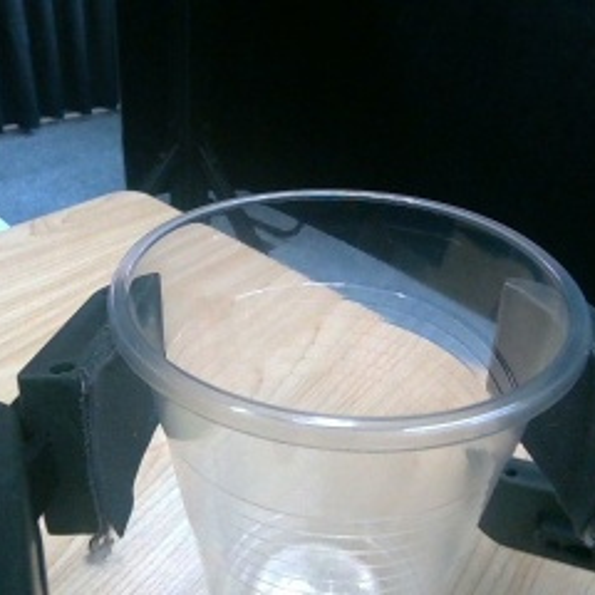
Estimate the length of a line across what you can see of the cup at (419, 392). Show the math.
Real size: about 5.2 cm
Edge pixels: (154, 392), (564, 392)
Size in the image = 564 - 154 = 410 px
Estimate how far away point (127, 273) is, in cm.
8.6
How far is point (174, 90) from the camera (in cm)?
131.6
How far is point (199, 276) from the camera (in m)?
0.11
